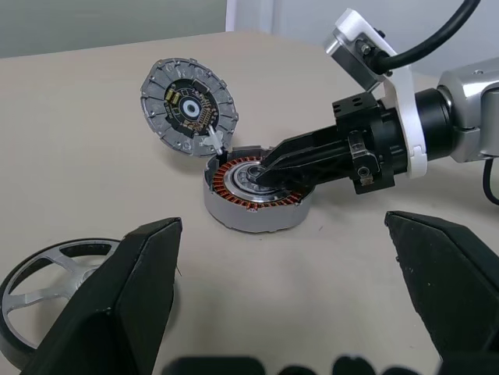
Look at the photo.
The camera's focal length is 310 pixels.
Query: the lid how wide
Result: 3.2 inches
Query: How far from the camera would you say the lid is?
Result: 9.8 inches
